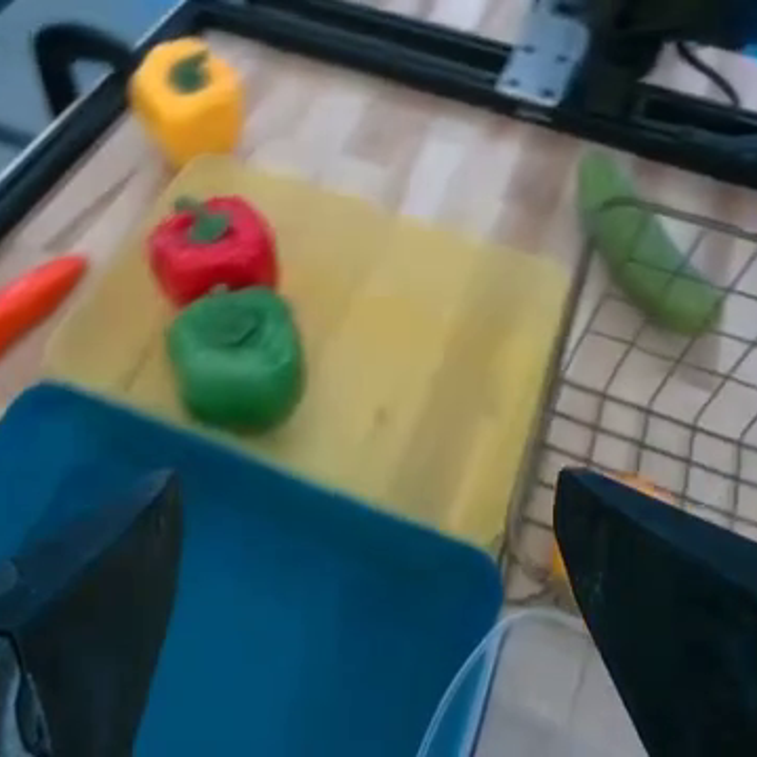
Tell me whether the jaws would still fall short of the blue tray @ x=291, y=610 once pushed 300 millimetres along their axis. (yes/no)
No

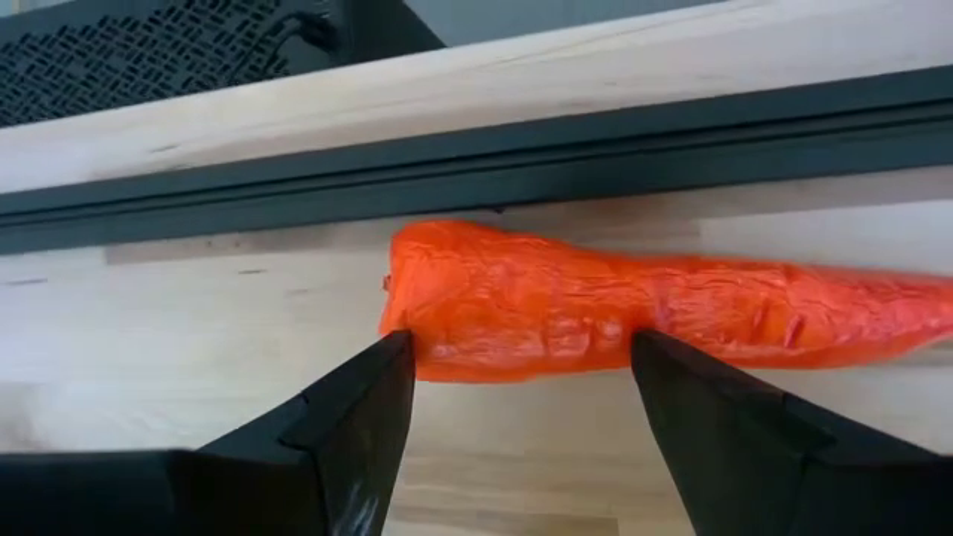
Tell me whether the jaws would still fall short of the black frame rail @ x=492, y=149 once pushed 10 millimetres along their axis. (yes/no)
Yes

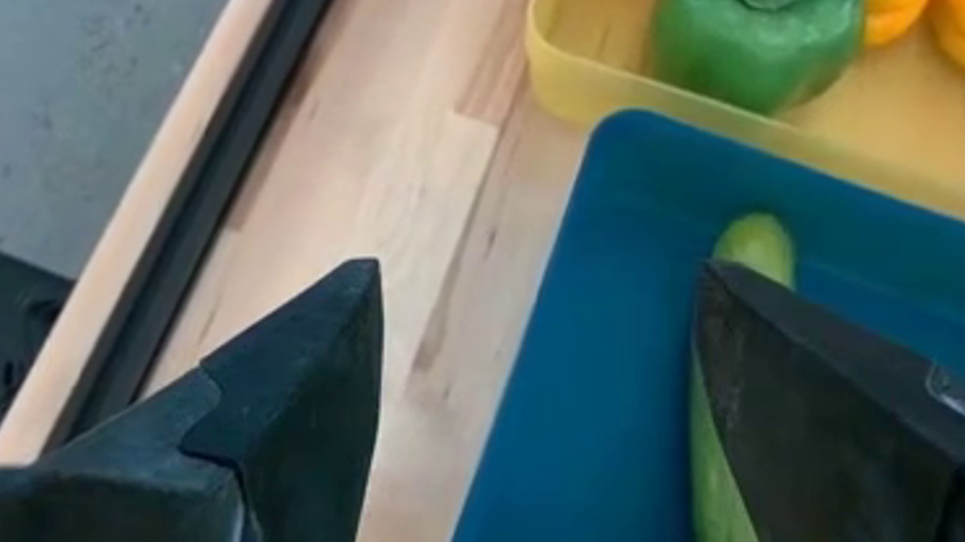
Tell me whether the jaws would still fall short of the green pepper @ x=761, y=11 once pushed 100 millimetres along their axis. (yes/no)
Yes

